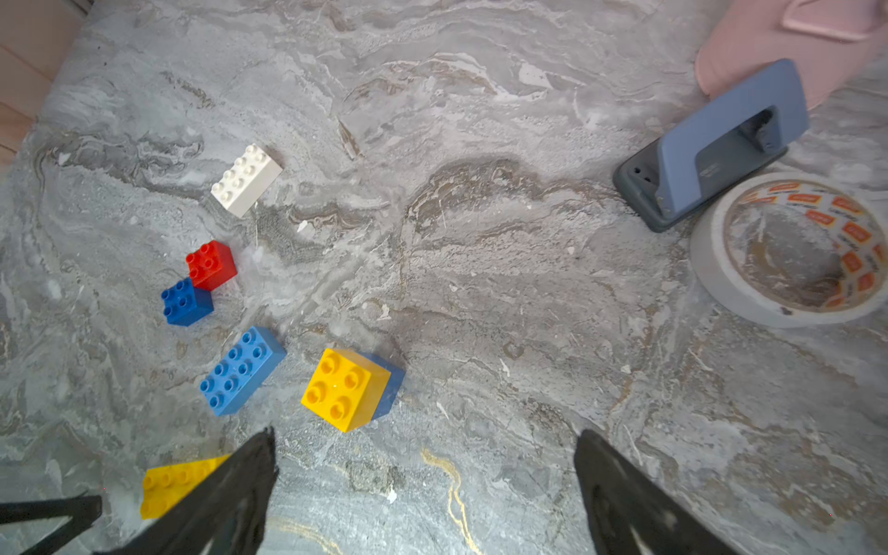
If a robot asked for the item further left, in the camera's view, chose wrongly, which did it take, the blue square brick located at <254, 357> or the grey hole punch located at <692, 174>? The grey hole punch
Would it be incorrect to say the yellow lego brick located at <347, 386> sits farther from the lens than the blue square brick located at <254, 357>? Yes
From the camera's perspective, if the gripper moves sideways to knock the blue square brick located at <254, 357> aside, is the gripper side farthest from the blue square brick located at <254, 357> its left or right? Right
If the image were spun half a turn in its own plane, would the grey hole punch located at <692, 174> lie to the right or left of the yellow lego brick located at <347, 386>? Left
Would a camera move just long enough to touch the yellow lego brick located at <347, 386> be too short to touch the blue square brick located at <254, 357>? Yes
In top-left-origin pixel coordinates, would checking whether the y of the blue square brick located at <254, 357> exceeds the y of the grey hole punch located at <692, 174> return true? Yes
